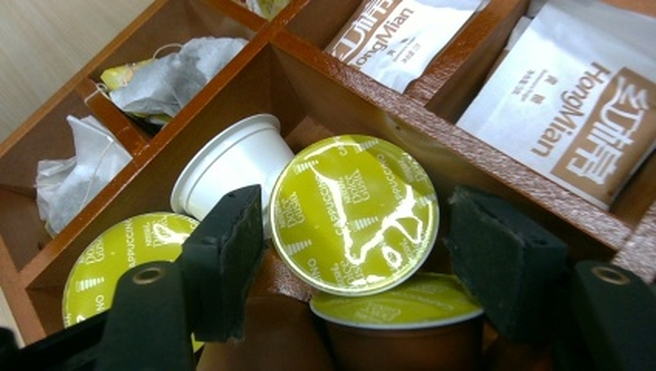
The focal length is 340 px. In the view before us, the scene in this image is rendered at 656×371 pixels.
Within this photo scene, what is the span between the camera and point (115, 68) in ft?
0.48

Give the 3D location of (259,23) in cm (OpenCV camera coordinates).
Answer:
(-2.6, -6.2, 12.7)

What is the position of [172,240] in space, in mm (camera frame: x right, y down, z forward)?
(-55, 19, 120)

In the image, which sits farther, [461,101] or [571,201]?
[461,101]

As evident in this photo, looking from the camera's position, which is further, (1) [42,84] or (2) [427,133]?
(1) [42,84]

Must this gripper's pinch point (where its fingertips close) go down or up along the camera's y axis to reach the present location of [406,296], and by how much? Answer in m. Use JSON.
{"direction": "down", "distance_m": 0.021}

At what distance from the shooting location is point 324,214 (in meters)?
0.10

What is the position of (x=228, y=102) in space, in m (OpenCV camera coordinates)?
(-0.036, -0.031, 0.124)

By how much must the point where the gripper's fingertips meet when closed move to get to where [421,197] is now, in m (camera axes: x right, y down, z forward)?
(0.017, -0.005, -0.020)

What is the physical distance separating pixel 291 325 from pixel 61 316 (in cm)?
8.1

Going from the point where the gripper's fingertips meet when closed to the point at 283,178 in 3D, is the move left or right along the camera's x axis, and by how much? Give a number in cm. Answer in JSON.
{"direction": "left", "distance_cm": 2.3}

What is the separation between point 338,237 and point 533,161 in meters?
0.06

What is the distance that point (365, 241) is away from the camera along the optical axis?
9.7 cm

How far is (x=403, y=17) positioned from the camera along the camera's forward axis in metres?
0.13

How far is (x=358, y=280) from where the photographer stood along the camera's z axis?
9.3 centimetres

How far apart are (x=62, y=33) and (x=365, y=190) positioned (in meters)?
0.28

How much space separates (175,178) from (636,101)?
150 mm

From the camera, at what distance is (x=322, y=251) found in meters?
0.10

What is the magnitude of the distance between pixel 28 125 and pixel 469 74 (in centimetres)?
17.4

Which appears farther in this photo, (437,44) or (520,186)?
(437,44)

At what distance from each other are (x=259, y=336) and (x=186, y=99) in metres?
0.10

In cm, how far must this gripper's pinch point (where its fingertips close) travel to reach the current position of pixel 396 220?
1.8

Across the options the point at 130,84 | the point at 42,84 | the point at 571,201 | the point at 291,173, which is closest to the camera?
the point at 571,201

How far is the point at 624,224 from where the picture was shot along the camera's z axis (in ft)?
0.25

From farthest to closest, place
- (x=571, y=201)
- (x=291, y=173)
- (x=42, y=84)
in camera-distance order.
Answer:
(x=42, y=84) > (x=291, y=173) > (x=571, y=201)

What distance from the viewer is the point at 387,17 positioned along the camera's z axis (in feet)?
0.43

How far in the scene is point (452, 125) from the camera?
94mm
